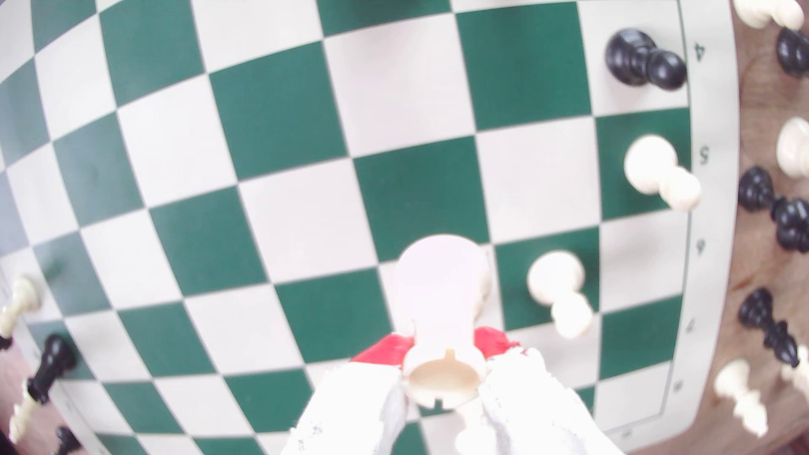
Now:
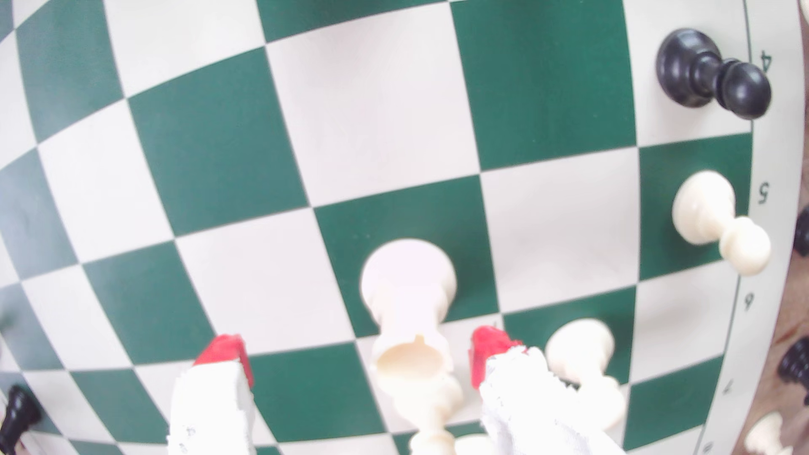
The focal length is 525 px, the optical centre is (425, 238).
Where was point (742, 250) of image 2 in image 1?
[675, 190]
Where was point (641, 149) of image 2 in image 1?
[596, 118]
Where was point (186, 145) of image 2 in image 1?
[255, 110]
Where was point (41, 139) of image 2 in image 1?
[120, 104]
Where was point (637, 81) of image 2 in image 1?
[592, 67]
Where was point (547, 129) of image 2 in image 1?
[524, 102]
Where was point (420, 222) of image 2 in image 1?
[431, 170]
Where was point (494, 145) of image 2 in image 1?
[485, 113]
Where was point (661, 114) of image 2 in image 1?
[611, 92]
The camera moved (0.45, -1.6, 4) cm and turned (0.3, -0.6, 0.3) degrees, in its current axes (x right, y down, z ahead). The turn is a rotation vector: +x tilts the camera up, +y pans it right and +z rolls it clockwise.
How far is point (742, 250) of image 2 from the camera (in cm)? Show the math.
In image 1: (675, 190)
Lens distortion: too large to triangulate
Depth ≈ 9.2 cm
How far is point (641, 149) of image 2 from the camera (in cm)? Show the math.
In image 1: (596, 118)
Lens distortion: too large to triangulate
Depth ≈ 10.9 cm
